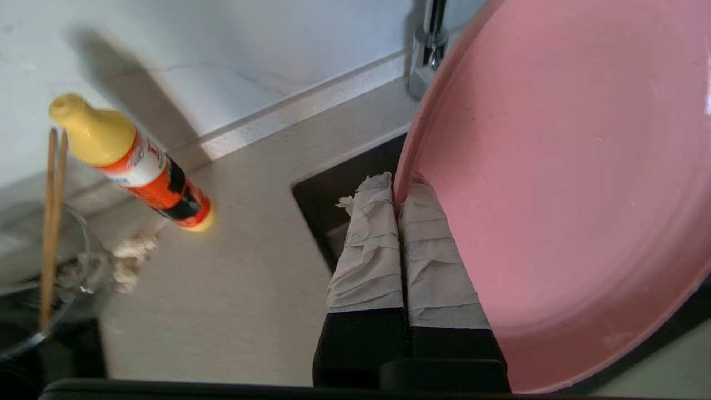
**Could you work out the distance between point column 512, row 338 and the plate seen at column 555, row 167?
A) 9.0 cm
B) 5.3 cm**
A) 9.0 cm

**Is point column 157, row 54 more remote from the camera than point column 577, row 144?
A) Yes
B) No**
A) Yes

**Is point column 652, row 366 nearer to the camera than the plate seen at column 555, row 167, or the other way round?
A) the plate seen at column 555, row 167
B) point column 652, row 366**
A) the plate seen at column 555, row 167

